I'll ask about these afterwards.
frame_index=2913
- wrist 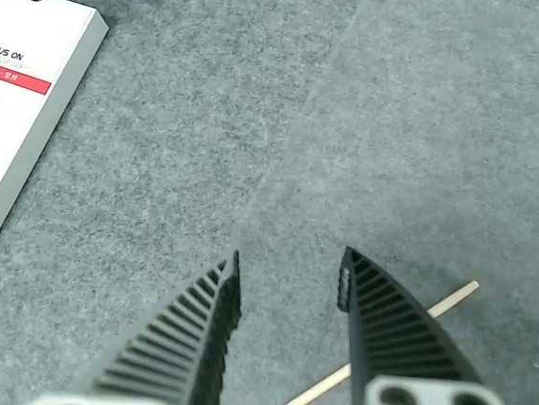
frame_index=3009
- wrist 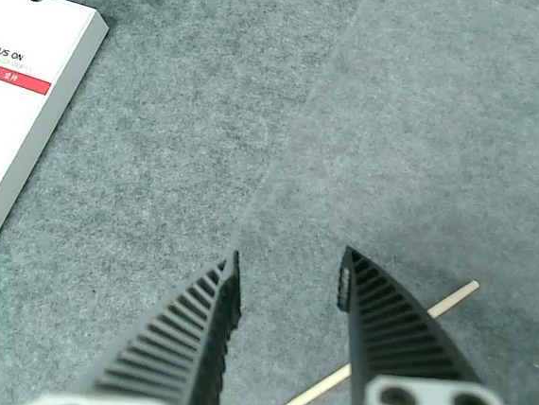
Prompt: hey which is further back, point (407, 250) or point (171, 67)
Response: point (171, 67)

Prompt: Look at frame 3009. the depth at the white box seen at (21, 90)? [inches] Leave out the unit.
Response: 11.6

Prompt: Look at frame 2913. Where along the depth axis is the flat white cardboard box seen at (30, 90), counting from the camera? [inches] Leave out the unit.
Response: 11.6

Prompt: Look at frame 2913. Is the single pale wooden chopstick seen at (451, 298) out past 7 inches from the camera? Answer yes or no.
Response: yes

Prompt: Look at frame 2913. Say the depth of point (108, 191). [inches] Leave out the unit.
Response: 11.7

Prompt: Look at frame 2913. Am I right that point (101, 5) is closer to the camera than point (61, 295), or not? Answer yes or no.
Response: no

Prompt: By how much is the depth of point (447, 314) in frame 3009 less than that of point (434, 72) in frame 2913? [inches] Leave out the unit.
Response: 1.6

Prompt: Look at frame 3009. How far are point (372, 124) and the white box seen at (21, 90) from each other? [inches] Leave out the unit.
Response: 9.6

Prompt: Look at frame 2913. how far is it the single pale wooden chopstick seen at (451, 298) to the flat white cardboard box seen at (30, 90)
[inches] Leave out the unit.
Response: 12.1

